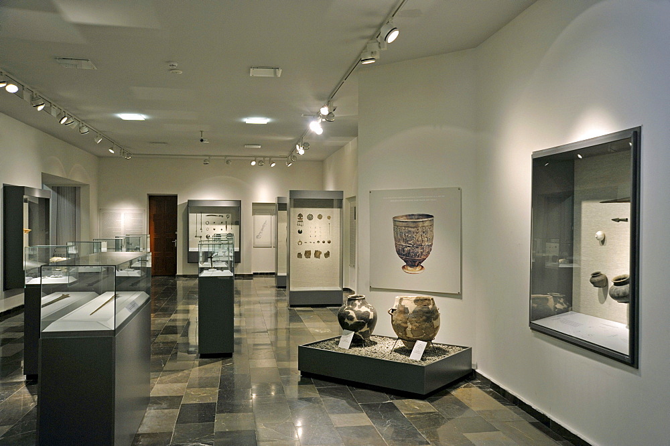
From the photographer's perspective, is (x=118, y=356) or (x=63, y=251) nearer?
(x=118, y=356)

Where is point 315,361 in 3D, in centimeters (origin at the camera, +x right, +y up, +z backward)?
(-21, -151, -585)

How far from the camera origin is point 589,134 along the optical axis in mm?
4066

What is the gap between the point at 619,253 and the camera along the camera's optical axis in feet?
12.5

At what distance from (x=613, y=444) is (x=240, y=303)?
8.74 metres

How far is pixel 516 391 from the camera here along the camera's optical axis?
5.14m

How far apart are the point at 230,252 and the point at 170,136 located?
660 cm

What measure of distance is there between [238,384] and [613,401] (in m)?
3.57

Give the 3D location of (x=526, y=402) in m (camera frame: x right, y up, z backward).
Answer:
(1.75, -1.64, -4.90)

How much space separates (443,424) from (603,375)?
4.43ft

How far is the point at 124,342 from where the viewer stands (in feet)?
12.4

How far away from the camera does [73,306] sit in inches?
139

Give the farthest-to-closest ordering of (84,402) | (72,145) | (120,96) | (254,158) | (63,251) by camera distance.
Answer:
(254,158)
(72,145)
(120,96)
(63,251)
(84,402)

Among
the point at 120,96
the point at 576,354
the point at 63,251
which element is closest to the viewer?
the point at 576,354

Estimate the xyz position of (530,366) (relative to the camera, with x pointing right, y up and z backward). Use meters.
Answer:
(1.78, -1.31, -4.90)

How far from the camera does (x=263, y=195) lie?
57.7ft

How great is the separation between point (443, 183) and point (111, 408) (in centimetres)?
424

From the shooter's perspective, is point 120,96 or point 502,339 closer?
point 502,339

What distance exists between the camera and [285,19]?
5.32 meters

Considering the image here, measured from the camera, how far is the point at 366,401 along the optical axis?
511cm

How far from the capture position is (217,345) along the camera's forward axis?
22.2ft

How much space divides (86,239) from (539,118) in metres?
14.5

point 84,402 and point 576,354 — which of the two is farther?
point 576,354
